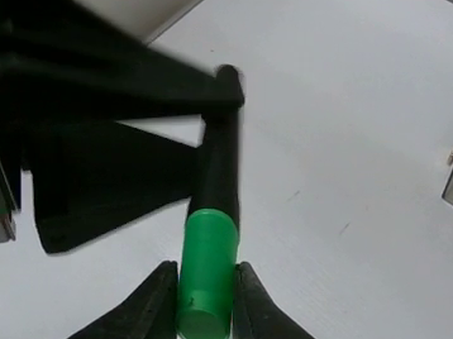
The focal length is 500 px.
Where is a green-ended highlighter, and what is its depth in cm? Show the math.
Location: (214, 210)
Endpoints: (186, 226), (239, 231)
Size in the image = sqrt((239 - 186)^2 + (231 - 226)^2) = 53 px
Physical size ≈ 1.6 cm
Depth = focal length * physical size / size in the image = 500 * 1.6 / 53 = 15.1 cm
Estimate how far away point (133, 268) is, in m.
0.531
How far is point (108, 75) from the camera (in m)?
0.165
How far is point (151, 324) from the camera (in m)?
0.097
